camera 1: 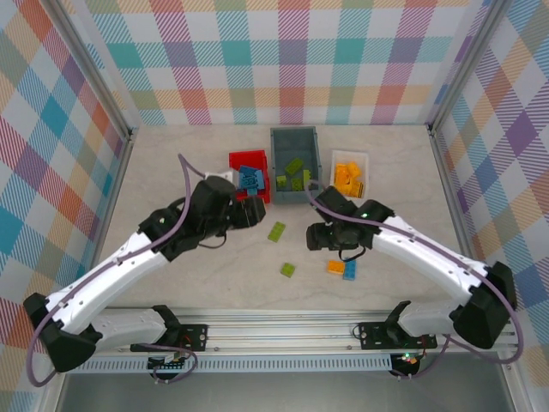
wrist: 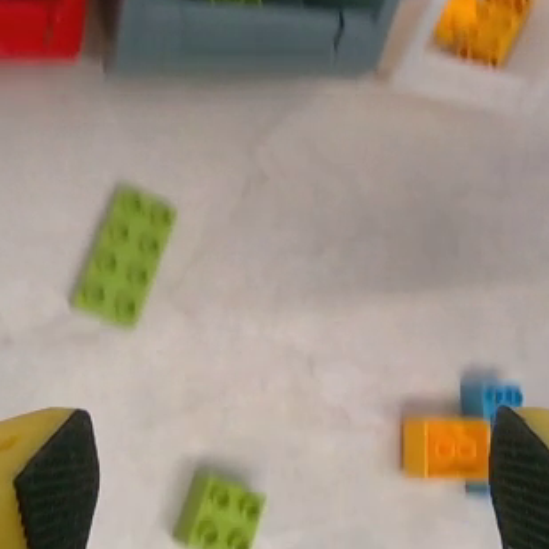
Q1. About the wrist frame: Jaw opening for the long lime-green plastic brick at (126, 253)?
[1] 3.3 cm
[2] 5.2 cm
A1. [1] 3.3 cm

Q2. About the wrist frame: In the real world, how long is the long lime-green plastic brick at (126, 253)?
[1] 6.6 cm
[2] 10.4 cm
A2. [1] 6.6 cm

